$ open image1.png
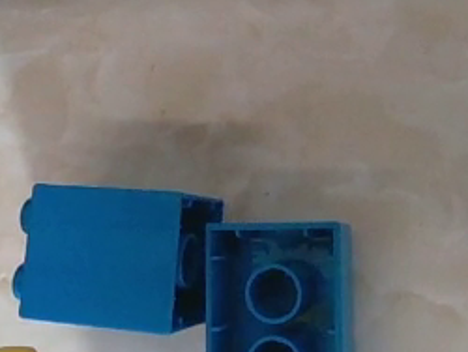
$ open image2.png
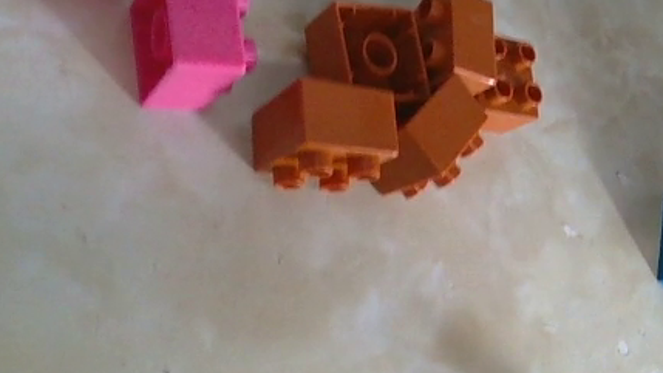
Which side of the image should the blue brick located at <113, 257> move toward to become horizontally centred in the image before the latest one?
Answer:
right
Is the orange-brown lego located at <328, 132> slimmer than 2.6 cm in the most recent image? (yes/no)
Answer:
no
